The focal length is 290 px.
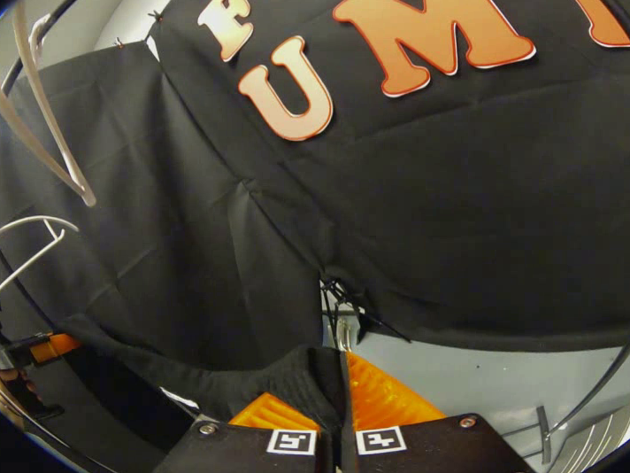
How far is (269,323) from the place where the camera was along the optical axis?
1087 mm

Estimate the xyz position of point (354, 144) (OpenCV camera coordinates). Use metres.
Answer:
(0.105, -0.280, 0.720)

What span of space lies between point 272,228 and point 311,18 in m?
0.868

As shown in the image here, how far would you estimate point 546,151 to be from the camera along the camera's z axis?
426 mm

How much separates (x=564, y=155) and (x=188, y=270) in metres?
1.153

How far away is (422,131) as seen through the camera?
1.897 ft

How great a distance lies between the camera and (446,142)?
56.2 centimetres

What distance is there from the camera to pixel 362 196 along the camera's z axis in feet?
2.731

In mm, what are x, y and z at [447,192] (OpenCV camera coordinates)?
(339, -125, 659)

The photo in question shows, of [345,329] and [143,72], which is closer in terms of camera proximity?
[143,72]

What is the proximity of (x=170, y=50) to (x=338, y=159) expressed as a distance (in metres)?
1.030

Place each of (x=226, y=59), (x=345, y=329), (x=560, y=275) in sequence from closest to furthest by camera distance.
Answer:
(x=560, y=275)
(x=226, y=59)
(x=345, y=329)

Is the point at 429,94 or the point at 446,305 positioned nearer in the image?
the point at 429,94

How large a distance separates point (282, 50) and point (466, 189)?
653 mm

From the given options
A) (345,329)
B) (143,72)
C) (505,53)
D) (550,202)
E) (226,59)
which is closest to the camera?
(505,53)

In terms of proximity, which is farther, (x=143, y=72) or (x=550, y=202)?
(x=143, y=72)

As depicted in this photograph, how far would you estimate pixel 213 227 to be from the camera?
1.016 meters

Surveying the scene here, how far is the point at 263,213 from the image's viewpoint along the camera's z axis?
111.3cm

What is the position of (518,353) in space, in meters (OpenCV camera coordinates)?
(0.802, 0.555, 0.825)

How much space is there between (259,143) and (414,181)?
57.5 cm

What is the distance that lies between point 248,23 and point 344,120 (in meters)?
0.497

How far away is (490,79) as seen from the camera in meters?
0.400

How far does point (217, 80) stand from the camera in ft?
2.784
